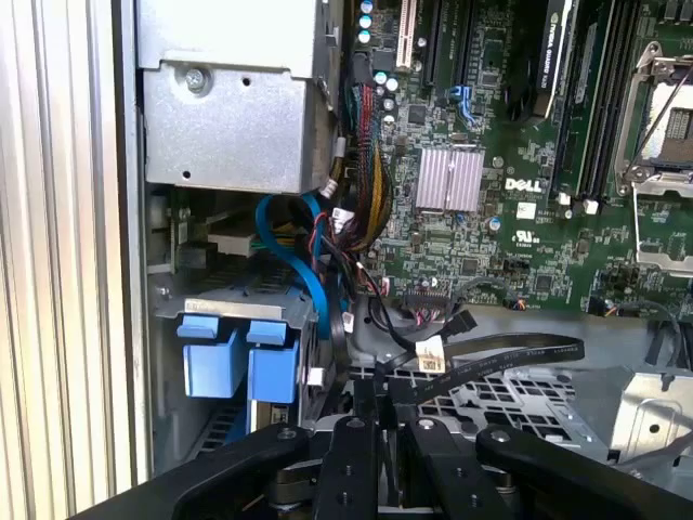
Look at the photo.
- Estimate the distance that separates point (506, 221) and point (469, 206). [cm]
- It's about 3.3 centimetres.
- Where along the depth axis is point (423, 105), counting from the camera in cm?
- About 29.5 centimetres from the camera.
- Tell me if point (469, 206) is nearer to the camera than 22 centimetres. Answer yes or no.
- no
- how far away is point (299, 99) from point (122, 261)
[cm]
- 9.6 centimetres or so.
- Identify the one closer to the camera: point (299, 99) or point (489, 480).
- Looks like point (489, 480).
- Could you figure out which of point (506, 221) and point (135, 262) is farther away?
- Point (506, 221) lies farther out.
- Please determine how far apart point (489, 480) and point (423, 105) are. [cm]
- The distance is about 26.2 centimetres.
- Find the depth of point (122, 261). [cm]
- 17.3 centimetres, roughly.
